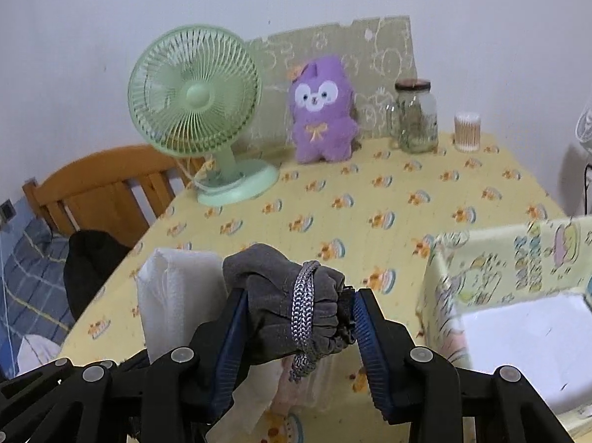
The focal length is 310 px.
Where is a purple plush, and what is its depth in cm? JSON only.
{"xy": [321, 112], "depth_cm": 57.4}
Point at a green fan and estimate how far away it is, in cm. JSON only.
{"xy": [200, 112], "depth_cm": 42.3}
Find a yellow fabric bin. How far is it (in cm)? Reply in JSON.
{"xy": [551, 274], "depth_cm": 20.0}
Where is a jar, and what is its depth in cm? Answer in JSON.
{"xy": [415, 117], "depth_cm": 53.4}
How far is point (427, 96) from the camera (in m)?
0.510
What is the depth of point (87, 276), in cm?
70.8
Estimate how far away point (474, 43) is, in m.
0.515
